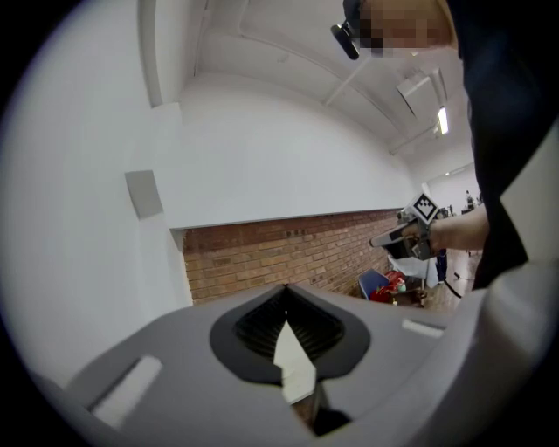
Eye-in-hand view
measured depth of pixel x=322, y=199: 1012 millimeters
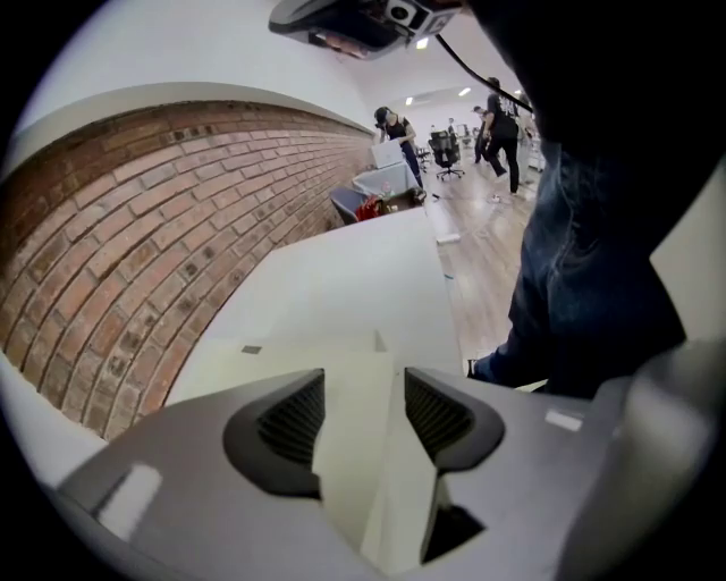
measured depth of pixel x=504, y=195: 1798 millimeters
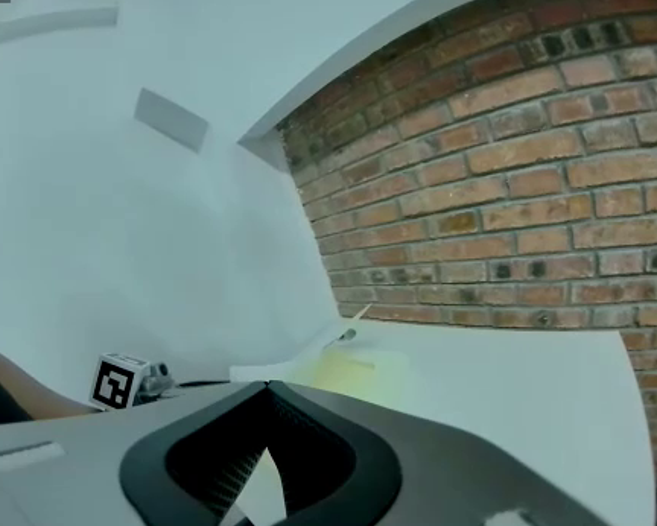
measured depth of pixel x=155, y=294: 520 millimeters
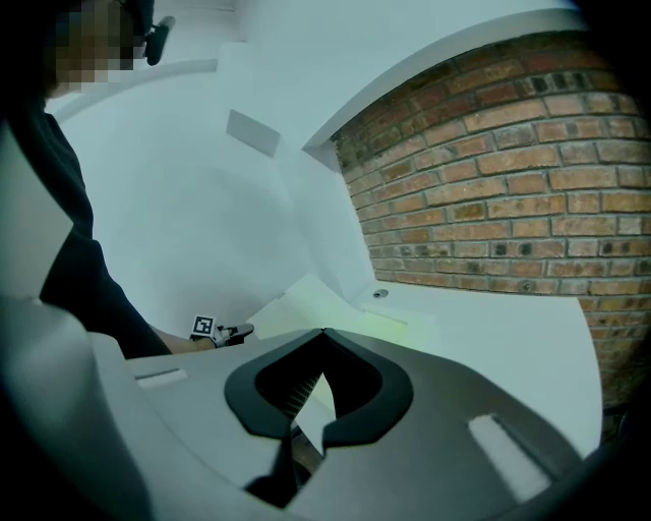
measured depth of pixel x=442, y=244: 432 millimeters
